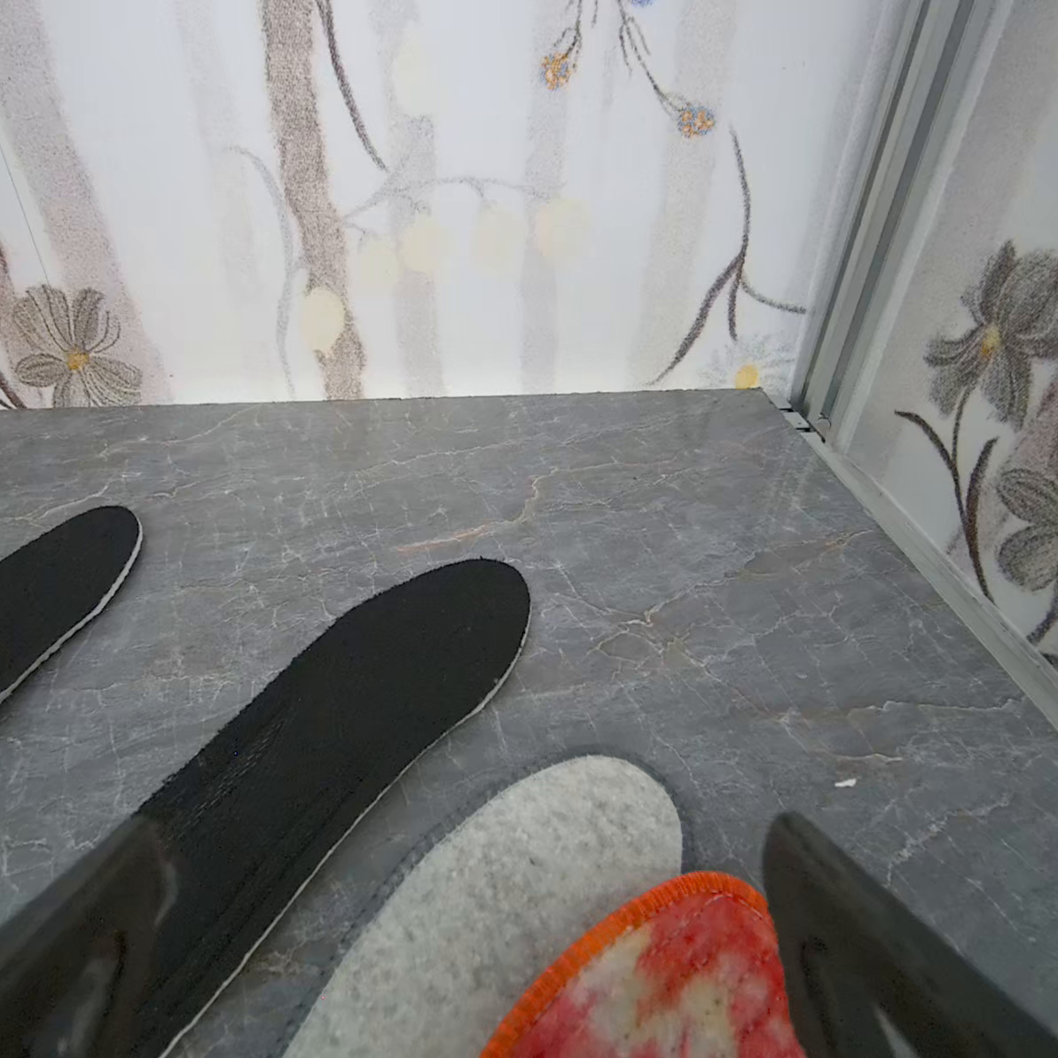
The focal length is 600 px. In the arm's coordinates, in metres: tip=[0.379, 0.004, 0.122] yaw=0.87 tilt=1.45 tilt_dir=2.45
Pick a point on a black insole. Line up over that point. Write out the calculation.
Black insole: pixel (413, 659)
Going straight down, the gripper lands: below the image
Error right in the image ≈ -0.023 m
Error up in the image ≈ 0.135 m
Image right, in the arm's axes = (cos(yaw), sin(yaw)) = (cos(0.87), sin(0.87)) = (0.645, 0.764)
Image up, in the arm's axes = (-sin(yaw), cos(yaw)) = (-0.764, 0.645)
Move = error right * image right + error up * image up = -0.023 * (0.645, 0.764) + 0.135 * (-0.764, 0.645) = (-0.118, 0.070) m
New position = tip + move = (0.379, 0.004) + (-0.118, 0.070) = (0.261, 0.074) m
Length of the move = sqrt((-0.118)^2 + 0.070^2) = 0.137 m
Lined up before the move (within 0.02 m)? 0.137 >= 0.02, so no
